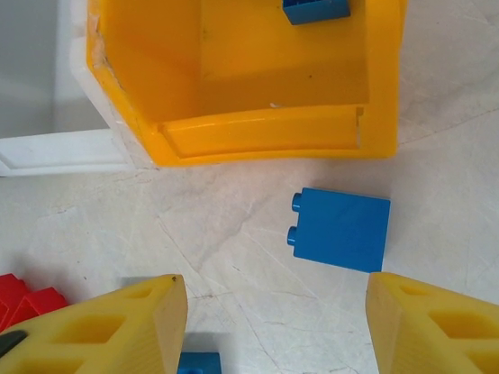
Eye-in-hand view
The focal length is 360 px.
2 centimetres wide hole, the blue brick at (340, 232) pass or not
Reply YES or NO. NO
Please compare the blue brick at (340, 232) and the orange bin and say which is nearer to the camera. the blue brick
